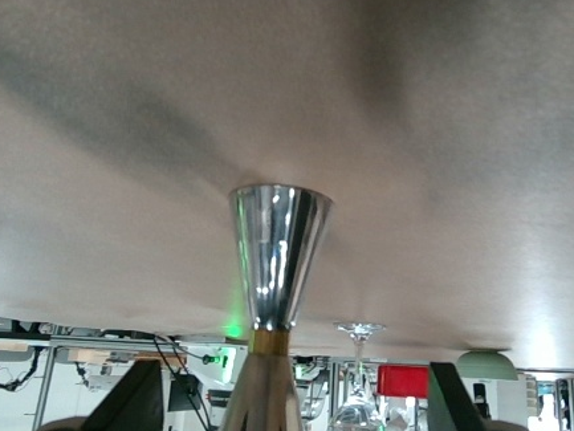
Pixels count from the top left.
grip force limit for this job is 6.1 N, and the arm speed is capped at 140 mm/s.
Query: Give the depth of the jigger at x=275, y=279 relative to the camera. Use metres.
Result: 0.185
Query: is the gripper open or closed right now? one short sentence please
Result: the gripper is open.
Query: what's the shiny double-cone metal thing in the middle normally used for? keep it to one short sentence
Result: it's a jigger, normally used for measuring drinks when mixing cocktails.
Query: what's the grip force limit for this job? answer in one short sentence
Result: the grip force limit is 6.1 N.
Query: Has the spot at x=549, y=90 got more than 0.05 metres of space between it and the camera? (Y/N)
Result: Y
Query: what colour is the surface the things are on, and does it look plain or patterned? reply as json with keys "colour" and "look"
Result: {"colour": "grey", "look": "plain"}
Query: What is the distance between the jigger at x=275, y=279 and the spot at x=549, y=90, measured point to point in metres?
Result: 0.111
